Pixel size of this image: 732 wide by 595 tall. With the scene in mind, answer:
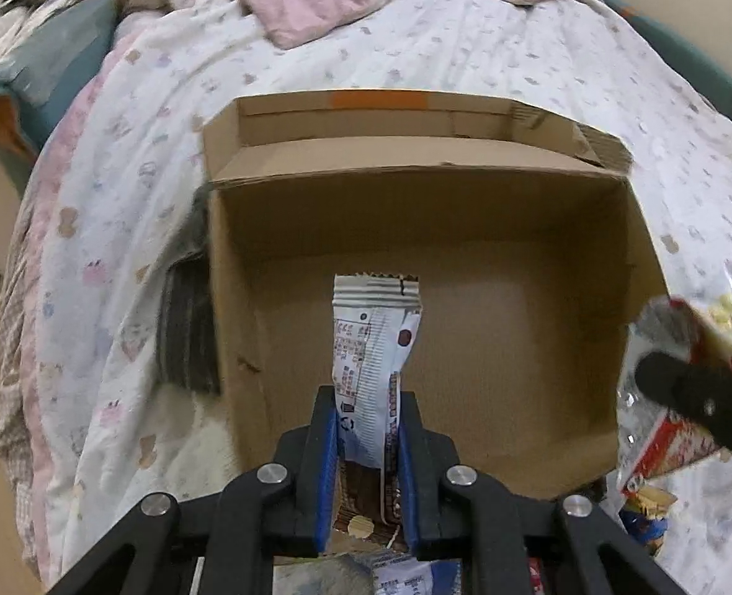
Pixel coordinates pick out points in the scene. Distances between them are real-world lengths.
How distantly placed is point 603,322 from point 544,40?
2.510 ft

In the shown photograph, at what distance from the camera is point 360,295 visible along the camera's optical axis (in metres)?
0.109

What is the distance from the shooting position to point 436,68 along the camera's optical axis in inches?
19.76

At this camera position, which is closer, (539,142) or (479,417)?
(479,417)

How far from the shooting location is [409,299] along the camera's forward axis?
102mm

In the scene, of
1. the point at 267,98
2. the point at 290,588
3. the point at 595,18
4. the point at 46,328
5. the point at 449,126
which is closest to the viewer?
the point at 290,588

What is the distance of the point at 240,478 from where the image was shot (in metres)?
0.075

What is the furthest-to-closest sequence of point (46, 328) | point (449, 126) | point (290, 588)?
point (449, 126)
point (46, 328)
point (290, 588)

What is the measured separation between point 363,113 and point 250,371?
260 millimetres

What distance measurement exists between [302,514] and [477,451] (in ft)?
0.672

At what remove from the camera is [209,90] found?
0.395 m

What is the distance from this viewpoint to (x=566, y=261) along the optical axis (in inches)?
12.29

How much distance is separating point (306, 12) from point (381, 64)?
26.8cm

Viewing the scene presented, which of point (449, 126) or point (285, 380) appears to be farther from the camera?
point (449, 126)

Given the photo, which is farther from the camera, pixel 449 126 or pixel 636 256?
pixel 449 126

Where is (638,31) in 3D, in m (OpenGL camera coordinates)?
(0.842, 0.829, -0.733)

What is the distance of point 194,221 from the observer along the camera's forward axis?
27.3cm

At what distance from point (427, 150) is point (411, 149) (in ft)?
0.034

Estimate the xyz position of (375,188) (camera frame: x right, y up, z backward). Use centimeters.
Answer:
(0.5, 6.0, -20.7)

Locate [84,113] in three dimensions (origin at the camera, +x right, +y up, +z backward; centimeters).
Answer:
(-28.1, 18.6, -27.2)

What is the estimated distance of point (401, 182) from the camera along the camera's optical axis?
0.670 feet

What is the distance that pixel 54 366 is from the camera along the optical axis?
0.719 ft
